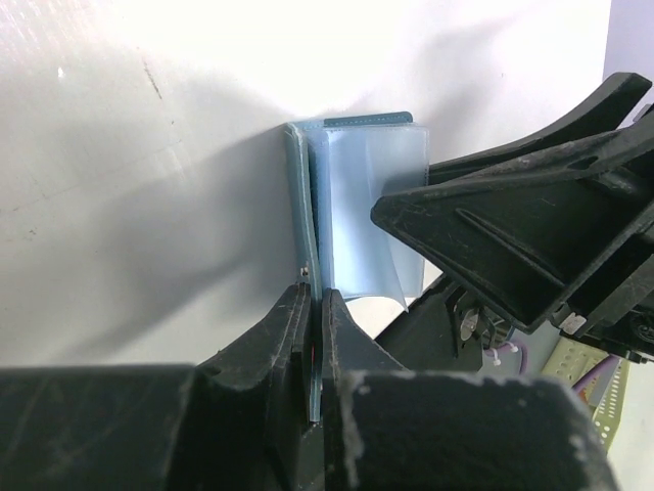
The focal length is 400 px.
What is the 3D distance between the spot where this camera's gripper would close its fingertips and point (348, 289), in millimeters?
44

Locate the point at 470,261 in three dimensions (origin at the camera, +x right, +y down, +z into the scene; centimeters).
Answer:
(5.7, 0.6, 16.2)

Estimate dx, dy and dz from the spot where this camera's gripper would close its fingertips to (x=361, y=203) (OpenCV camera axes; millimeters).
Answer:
(19, -36, 31)

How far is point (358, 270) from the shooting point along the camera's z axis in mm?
191

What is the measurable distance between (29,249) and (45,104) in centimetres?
4.7

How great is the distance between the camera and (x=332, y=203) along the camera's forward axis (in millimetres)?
175

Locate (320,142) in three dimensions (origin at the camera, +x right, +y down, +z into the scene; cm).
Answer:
(-0.4, -4.3, 16.7)

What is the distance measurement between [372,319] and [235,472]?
229 mm

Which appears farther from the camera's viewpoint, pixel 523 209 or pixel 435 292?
pixel 435 292

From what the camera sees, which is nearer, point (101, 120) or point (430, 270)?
point (101, 120)

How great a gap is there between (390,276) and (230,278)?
7.7cm

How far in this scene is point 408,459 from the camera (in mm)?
29

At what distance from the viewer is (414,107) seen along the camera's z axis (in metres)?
0.250

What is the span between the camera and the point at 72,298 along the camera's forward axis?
5.68 inches

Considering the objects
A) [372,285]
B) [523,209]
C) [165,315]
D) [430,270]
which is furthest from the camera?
[430,270]

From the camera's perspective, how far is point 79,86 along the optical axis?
0.131m

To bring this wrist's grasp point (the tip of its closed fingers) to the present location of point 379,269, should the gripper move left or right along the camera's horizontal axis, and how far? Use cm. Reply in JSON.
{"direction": "right", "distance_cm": 2.9}

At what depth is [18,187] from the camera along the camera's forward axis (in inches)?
4.98

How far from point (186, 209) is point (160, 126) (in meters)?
0.034

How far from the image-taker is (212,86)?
16.1 cm

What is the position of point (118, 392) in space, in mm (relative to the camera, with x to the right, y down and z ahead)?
(-17, 12, 32)

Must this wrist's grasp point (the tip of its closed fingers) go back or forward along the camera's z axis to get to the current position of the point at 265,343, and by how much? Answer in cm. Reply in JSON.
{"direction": "back", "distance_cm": 5.9}

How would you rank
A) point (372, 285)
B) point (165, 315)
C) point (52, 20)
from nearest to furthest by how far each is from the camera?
point (52, 20)
point (165, 315)
point (372, 285)

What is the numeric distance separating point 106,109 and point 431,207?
0.408 feet

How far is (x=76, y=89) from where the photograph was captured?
13.1 centimetres

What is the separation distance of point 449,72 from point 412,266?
148 mm
